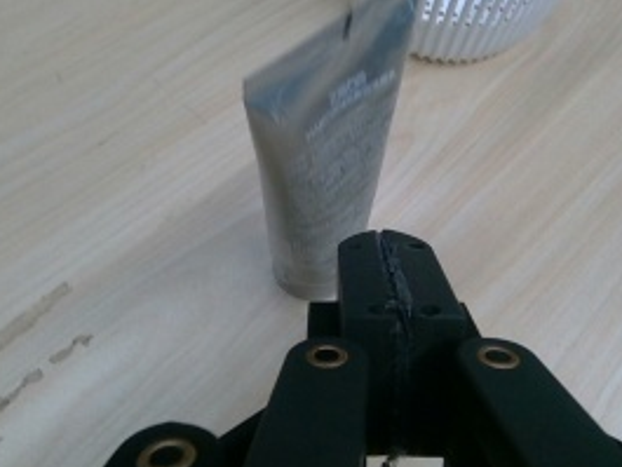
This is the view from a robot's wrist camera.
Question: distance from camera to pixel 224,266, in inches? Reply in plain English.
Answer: Seen from the camera, pixel 224,266 lies at a depth of 9.5 inches.

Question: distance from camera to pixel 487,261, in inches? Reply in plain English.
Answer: Seen from the camera, pixel 487,261 lies at a depth of 9.8 inches.

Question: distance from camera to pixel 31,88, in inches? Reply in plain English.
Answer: Seen from the camera, pixel 31,88 lies at a depth of 11.2 inches.

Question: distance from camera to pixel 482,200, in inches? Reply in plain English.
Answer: Seen from the camera, pixel 482,200 lies at a depth of 10.5 inches.

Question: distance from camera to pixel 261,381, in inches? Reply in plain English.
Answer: Seen from the camera, pixel 261,381 lies at a depth of 8.6 inches.

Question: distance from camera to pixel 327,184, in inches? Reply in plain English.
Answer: Seen from the camera, pixel 327,184 lies at a depth of 6.5 inches.

